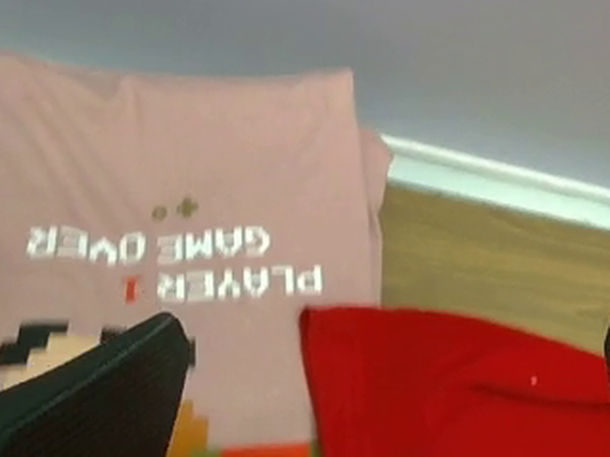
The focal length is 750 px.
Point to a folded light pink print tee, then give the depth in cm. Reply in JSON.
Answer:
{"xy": [110, 219], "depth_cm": 37.5}

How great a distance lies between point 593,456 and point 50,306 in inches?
13.15

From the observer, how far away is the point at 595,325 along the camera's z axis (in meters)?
0.502

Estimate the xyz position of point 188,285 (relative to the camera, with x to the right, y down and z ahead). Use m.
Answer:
(-0.053, 0.026, 0.362)

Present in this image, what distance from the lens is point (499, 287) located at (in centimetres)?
50.6

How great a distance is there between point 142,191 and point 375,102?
203 millimetres

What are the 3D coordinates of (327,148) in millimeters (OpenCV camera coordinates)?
(12, -42, 400)

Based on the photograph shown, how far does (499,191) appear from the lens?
1.786ft

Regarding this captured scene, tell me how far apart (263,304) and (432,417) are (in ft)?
0.478

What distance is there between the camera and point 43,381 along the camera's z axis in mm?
114

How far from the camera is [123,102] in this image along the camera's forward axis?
1.310 ft

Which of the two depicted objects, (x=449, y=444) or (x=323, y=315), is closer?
(x=323, y=315)

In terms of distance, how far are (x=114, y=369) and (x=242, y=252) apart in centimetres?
25.1

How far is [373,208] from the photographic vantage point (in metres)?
0.422

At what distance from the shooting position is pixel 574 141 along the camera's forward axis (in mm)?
519

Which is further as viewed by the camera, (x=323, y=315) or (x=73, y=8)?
(x=73, y=8)

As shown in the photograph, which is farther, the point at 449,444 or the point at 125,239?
the point at 449,444

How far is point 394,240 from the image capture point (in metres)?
0.510
